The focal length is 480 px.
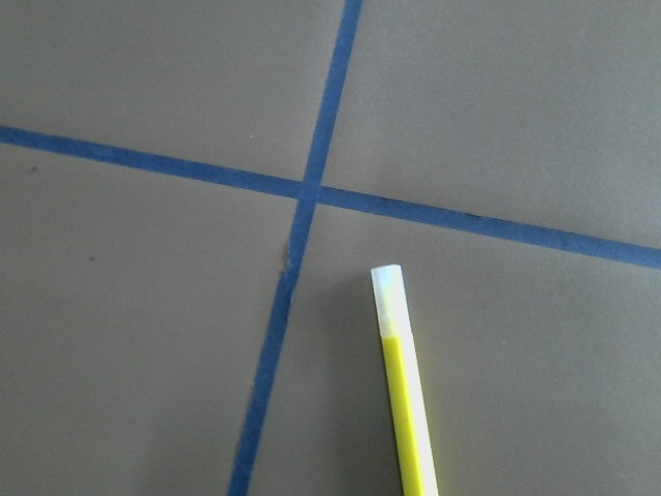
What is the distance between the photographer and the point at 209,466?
9.55 inches

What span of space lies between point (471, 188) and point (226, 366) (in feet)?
0.526

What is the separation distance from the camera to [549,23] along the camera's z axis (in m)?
0.268

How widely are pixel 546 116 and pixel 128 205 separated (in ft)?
0.772

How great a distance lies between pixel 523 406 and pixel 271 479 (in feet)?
0.432

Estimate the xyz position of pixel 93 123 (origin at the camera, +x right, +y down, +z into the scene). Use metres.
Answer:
(-0.137, -0.071, 0.274)

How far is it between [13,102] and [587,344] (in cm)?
34.5

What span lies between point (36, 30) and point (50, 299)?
0.532ft

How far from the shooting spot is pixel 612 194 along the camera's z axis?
0.827 ft

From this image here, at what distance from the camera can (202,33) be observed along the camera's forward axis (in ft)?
0.915

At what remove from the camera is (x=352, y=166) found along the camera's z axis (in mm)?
262

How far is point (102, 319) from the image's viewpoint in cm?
25.7

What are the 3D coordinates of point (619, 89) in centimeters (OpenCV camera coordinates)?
(15.7, -8.6, 26.0)

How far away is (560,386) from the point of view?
0.786 feet

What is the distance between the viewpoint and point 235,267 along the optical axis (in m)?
0.257

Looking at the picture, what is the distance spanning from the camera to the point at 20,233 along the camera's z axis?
0.876 feet

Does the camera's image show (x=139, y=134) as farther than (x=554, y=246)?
Yes

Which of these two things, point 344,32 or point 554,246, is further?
point 344,32

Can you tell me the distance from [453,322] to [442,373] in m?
0.026

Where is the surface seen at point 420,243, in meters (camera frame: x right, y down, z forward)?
(0.047, -0.002, 0.254)

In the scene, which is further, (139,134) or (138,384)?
(139,134)
